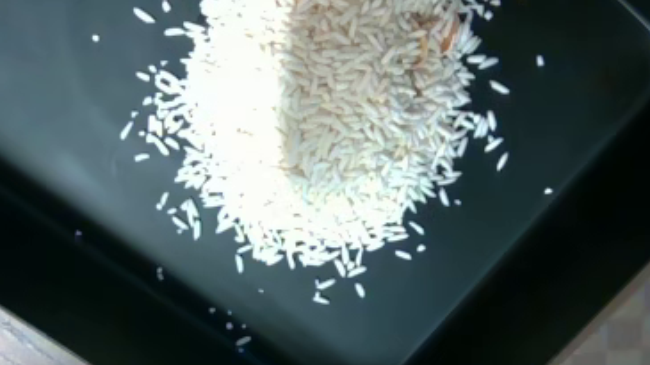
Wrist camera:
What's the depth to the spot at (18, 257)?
16.8 cm
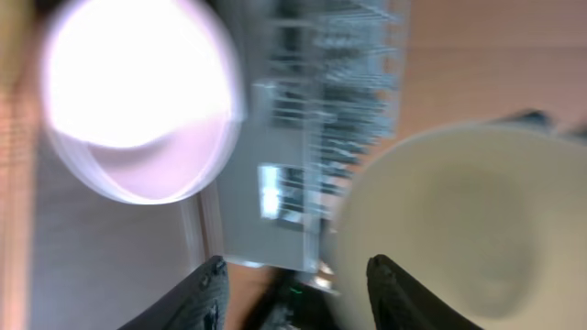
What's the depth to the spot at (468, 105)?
74.1 cm
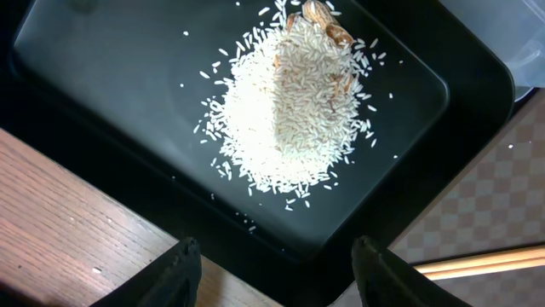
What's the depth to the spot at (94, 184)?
15.3 cm
